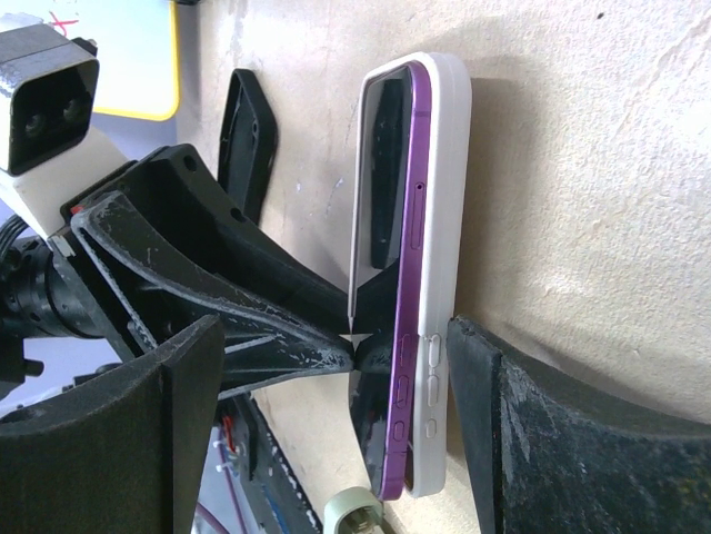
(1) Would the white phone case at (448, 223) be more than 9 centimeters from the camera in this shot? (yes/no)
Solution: Yes
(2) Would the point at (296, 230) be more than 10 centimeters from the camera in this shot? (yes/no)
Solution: Yes
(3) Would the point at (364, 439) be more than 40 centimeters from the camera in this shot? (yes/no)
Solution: No
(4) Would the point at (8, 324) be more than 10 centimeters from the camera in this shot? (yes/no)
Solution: Yes
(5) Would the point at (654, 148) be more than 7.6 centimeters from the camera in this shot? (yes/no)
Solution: Yes
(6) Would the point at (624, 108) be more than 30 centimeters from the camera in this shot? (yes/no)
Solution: No
